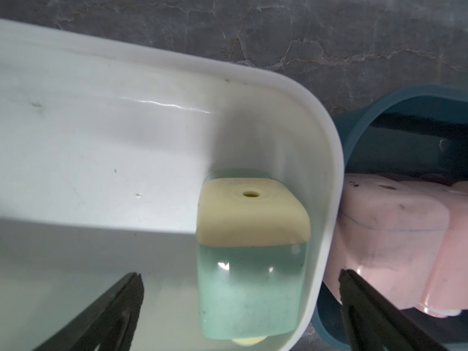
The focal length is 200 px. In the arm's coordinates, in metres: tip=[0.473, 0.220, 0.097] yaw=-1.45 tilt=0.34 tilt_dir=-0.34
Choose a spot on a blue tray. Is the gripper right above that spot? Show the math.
Blue tray: at (441, 134)
Going straight down, the gripper lands at: (240, 288)
Error right in the picture ≈ 0.198 m
Error up in the picture ≈ 0.071 m
Picture right, in the arm's axes = (cos(yaw), sin(yaw)) = (cos(-1.45), sin(-1.45)) = (0.121, -0.993)
Picture up, in the arm's axes = (-sin(yaw), cos(yaw)) = (0.993, 0.121)
Move = error right * picture right + error up * picture up = 0.198 * (0.121, -0.993) + 0.071 * (0.993, 0.121) = (0.094, -0.188) m
New position = tip + move = (0.473, 0.220) + (0.094, -0.188) = (0.567, 0.032) m
Distance to move = sqrt(0.094^2 + (-0.188)^2) = 0.210 m
Lined up (within 0.02 m)? 0.210 >= 0.02, so no
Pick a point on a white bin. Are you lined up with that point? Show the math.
White bin: at (96, 126)
Going straight down, the gripper lands at: (240, 288)
Error right in the picture ≈ -0.093 m
Error up in the picture ≈ 0.072 m
Picture right, in the arm's axes = (cos(yaw), sin(yaw)) = (cos(-1.45), sin(-1.45)) = (0.121, -0.993)
Picture up, in the arm's axes = (-sin(yaw), cos(yaw)) = (0.993, 0.121)
Move = error right * picture right + error up * picture up = -0.093 * (0.121, -0.993) + 0.072 * (0.993, 0.121) = (0.060, 0.101) m
New position = tip + move = (0.473, 0.220) + (0.060, 0.101) = (0.533, 0.321) m
Distance to move = sqrt(0.060^2 + 0.101^2) = 0.117 m
Lined up (within 0.02 m)? 0.117 >= 0.02, so no
